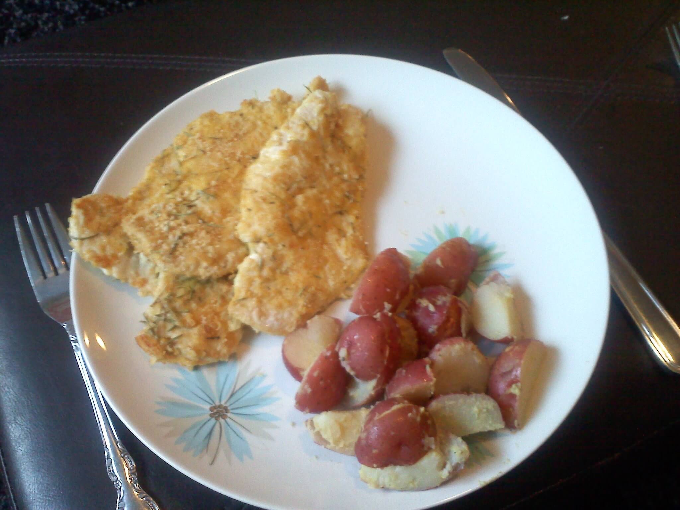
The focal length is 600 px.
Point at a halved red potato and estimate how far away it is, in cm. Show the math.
Position in the image: (421, 468)
Edge pixels: (369, 485), (469, 452)
Size in the image = √((469 − 369)² + (485 − 452)²) = 105 px
Real size ≈ 5.0 cm
Distance = focal length × real size / size in the image = 600 × 5.0 / 105 = 28.6 cm
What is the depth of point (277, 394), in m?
0.333
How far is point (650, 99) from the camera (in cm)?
42.3
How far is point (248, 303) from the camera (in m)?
0.339
